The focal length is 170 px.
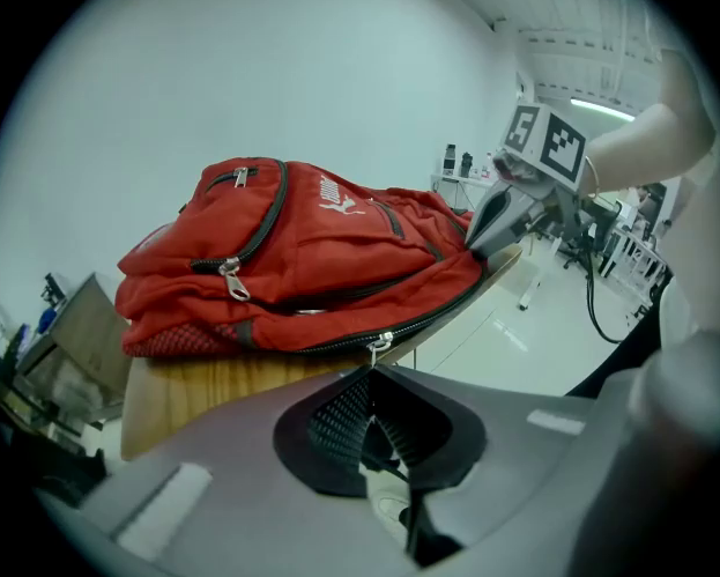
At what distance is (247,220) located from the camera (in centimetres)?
13.0

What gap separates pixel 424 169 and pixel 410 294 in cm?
147.1

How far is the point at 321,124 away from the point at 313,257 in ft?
3.358

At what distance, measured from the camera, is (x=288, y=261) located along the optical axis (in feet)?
0.421

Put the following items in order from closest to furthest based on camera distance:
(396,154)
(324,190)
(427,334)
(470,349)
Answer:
(427,334) → (324,190) → (470,349) → (396,154)

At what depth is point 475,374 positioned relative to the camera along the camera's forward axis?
30.90 inches

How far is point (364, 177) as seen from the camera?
997mm

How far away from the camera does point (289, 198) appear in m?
0.171

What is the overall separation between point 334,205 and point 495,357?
1145 millimetres

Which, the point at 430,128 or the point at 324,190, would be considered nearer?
the point at 324,190

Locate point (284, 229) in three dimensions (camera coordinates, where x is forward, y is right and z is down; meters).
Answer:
(0.145, -0.067, -0.053)

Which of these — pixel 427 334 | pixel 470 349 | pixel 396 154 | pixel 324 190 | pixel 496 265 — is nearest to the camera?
pixel 427 334

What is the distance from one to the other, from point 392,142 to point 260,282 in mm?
1280

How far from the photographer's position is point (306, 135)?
2.298ft

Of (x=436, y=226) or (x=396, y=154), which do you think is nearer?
(x=436, y=226)

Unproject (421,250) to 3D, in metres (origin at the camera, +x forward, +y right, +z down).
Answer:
(0.172, 0.063, -0.039)

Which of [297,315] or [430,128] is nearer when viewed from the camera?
[297,315]

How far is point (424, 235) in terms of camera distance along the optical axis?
0.234 metres

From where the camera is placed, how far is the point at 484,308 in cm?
107.4

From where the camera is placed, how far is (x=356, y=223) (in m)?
0.152

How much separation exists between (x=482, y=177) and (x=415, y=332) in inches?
62.10

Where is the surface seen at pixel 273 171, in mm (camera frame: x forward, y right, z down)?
(179, -108, -144)

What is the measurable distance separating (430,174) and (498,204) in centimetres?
139.9
